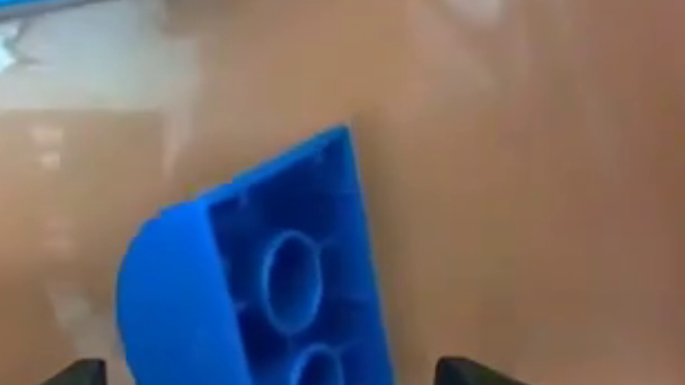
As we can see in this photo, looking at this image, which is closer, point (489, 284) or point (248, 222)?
point (248, 222)

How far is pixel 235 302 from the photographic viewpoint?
3.35 inches

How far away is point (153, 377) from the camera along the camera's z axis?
90 millimetres

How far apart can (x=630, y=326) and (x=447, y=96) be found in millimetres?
46

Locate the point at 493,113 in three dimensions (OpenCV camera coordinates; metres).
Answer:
(0.021, -0.011, 0.109)

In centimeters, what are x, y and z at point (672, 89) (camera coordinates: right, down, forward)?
(4.5, -1.4, 11.2)

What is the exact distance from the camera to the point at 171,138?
0.349 feet

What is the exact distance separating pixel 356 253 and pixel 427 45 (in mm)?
30

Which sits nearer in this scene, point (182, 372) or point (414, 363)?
point (182, 372)

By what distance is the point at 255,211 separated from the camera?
9.0cm

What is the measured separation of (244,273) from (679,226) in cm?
6.9

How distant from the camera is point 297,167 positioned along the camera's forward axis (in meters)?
0.096

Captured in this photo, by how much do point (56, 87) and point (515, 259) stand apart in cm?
7.4

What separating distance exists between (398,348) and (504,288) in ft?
0.062

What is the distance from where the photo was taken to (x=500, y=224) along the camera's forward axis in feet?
0.372

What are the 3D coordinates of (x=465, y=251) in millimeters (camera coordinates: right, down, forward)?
(18, 9, 113)

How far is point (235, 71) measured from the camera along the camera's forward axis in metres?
0.103

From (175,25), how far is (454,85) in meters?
0.040

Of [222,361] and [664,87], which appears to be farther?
[664,87]

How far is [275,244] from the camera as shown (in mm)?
88

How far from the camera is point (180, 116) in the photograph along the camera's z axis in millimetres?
104
